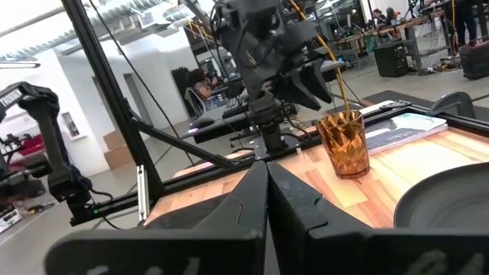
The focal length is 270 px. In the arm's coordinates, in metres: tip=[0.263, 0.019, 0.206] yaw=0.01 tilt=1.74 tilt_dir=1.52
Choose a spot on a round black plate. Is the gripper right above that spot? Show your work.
Round black plate: at (462, 198)
Spot straight below the gripper: below the picture
Gap right in the picture ≈ 0.225 m
Gap up in the picture ≈ 0.230 m
Picture right, in the arm's axes = (cos(yaw), sin(yaw)) = (cos(0.01), sin(0.01)) = (1.000, 0.010)
Picture up, in the arm's axes = (-sin(yaw), cos(yaw)) = (-0.010, 1.000)
Move = gap right · picture right + gap up · picture up = 0.225 · (1.000, 0.010) + 0.230 · (-0.010, 1.000) = (0.223, 0.232) m
New position = tip + move = (0.263, 0.019) + (0.223, 0.232) = (0.486, 0.251) m
Length of the move = √(0.223² + 0.232²) = 0.322 m
Lined up (within 0.02 m)? 0.322 ≥ 0.02, so no
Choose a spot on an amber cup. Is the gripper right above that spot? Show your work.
Amber cup: at (341, 127)
Spot straight below the gripper: below the picture
Gap right in the picture ≈ 0.139 m
Gap up in the picture ≈ 0.381 m
Picture right, in the arm's axes = (cos(yaw), sin(yaw)) = (cos(0.01), sin(0.01)) = (1.000, 0.010)
Picture up, in the arm's axes = (-sin(yaw), cos(yaw)) = (-0.010, 1.000)
Move = gap right · picture right + gap up · picture up = 0.139 · (1.000, 0.010) + 0.381 · (-0.010, 1.000) = (0.135, 0.382) m
New position = tip + move = (0.263, 0.019) + (0.135, 0.382) = (0.398, 0.401) m
Length of the move = √(0.135² + 0.382²) = 0.405 m
Lined up (within 0.02 m)? 0.405 ≥ 0.02, so no
